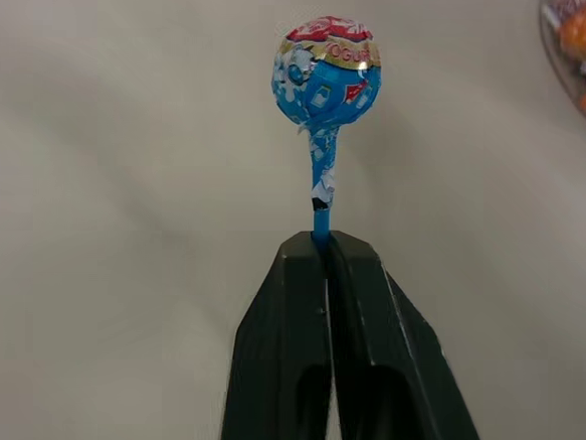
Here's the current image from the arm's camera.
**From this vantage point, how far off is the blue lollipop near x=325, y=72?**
I'd say 9.3 centimetres.

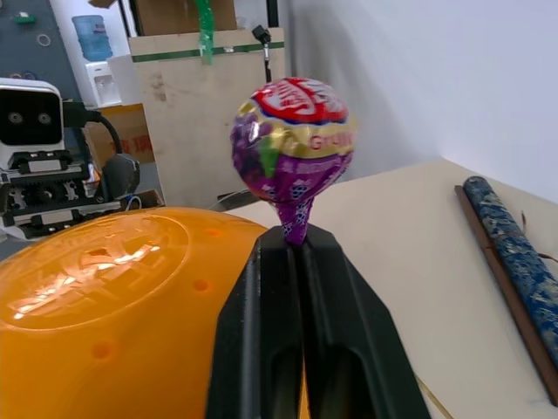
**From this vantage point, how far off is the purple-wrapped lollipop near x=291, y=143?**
I'd say 7.4 centimetres.

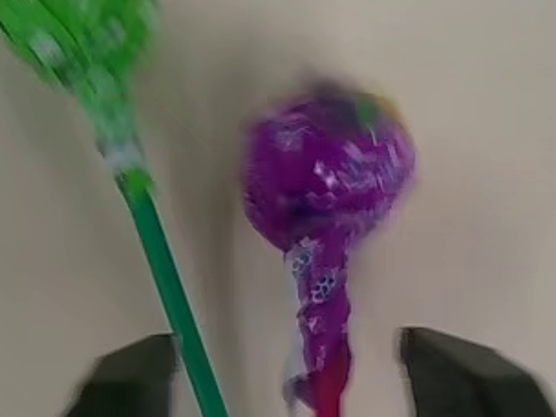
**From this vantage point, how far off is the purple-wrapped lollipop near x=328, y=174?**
I'd say 11.0 centimetres.

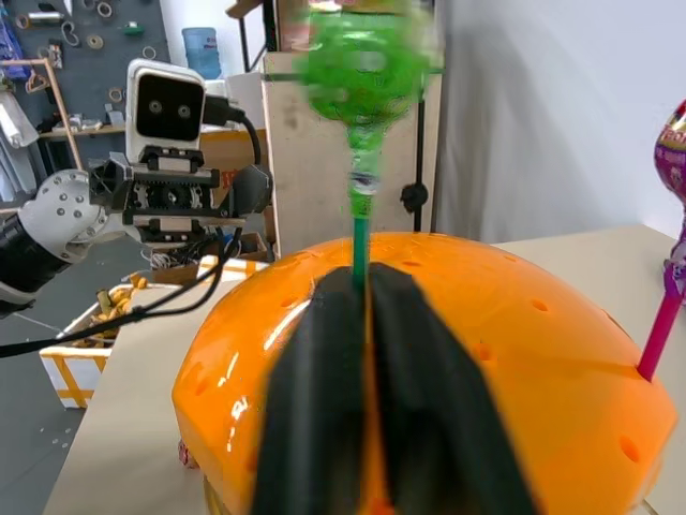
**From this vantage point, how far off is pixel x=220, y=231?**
I'd say 30.0 centimetres.

